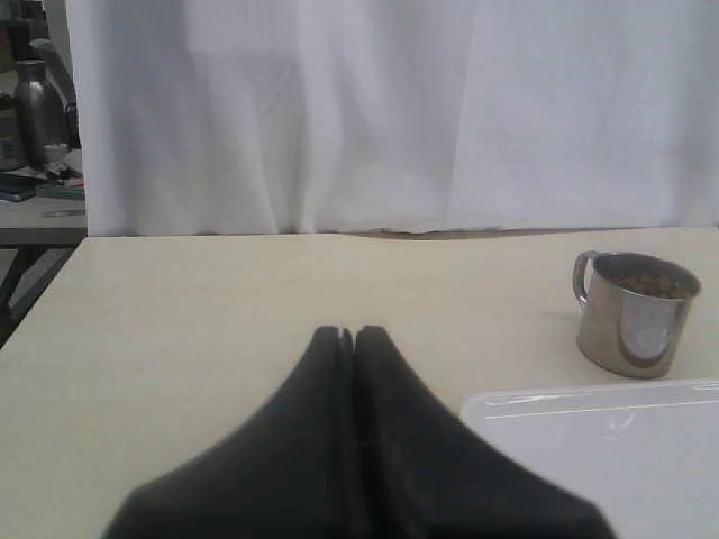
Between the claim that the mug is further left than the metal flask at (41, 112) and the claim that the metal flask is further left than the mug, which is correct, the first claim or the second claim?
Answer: The second claim.
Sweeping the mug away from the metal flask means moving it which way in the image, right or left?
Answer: Right.
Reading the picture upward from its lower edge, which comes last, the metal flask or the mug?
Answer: The metal flask.
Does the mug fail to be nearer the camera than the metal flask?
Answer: No.
